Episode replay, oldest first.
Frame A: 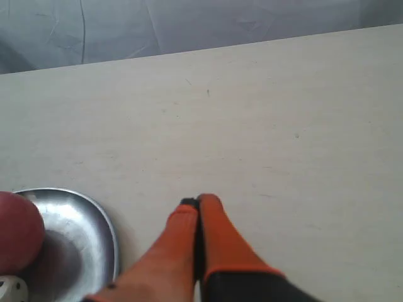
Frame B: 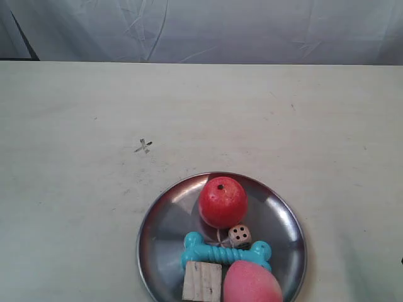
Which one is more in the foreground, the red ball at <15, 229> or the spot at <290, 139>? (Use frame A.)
red ball at <15, 229>
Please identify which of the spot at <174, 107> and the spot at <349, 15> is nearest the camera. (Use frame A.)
spot at <174, 107>
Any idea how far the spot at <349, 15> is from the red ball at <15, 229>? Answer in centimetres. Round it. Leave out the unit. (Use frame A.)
74
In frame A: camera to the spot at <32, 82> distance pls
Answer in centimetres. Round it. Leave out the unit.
69
